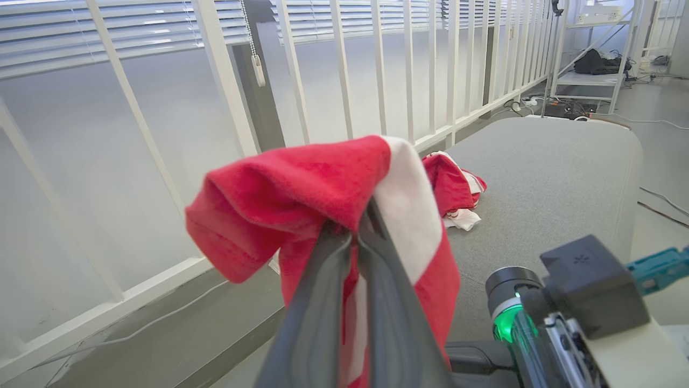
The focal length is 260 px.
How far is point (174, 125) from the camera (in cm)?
80.1
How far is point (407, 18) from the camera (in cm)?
105.0
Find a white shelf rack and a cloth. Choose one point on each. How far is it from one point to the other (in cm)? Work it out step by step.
White shelf rack: at (566, 78), depth: about 222.2 cm
Cloth: at (458, 186), depth: about 50.1 cm
Offset in the image plane: about 196.6 cm
Depth offset = 222.2 - 50.1 = 172.1 cm
Straight-line distance = sqrt(offset in the image plane^2 + depth offset^2) = sqrt(196.6^2 + 172.1^2) = 261.3 cm
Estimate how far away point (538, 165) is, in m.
0.688
